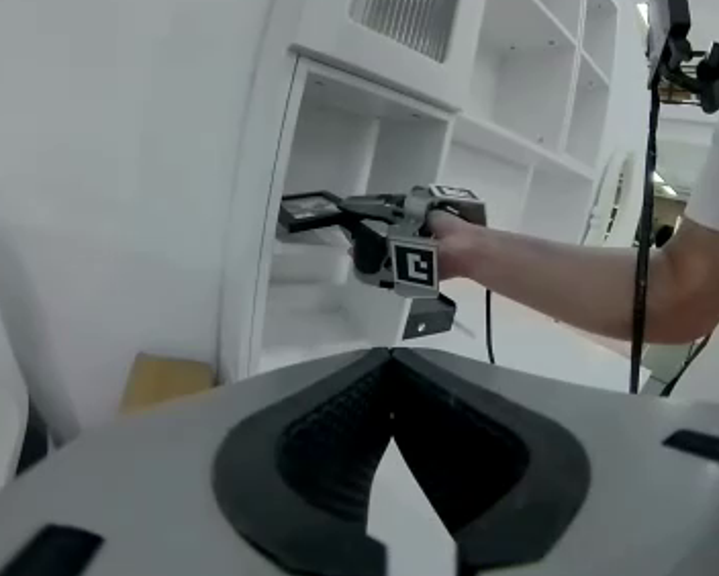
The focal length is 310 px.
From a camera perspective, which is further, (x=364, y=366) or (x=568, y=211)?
(x=568, y=211)

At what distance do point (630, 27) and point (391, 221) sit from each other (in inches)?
84.49

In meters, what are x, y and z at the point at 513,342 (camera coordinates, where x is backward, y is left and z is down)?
(-0.802, -0.411, 0.163)

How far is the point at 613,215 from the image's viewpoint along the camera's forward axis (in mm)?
1505

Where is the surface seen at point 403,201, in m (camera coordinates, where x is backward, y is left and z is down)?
(-0.359, -0.053, -0.103)

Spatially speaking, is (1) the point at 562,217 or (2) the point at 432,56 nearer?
(2) the point at 432,56

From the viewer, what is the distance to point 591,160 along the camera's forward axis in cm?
75.8

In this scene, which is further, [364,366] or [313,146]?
[313,146]

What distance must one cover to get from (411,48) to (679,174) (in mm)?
4391

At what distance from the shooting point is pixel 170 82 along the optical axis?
1.395 ft

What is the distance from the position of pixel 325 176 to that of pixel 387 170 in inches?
5.28

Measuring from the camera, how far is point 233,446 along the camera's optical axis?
6.4cm

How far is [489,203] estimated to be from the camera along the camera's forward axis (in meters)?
0.91

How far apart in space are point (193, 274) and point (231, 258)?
15.2 centimetres

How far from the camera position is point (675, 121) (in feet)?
7.05

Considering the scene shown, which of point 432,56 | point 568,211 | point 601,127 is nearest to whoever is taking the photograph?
point 432,56

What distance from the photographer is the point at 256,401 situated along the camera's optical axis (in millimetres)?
82

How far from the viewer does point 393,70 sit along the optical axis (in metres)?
0.34

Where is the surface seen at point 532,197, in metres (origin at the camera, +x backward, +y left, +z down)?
(-0.976, -0.625, -0.304)

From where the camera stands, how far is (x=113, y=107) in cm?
40.7

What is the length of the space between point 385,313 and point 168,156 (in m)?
0.51

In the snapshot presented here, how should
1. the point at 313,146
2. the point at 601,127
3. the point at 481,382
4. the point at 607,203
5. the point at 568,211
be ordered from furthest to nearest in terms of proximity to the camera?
the point at 607,203 > the point at 568,211 > the point at 601,127 > the point at 313,146 > the point at 481,382

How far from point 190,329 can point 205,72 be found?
516 millimetres
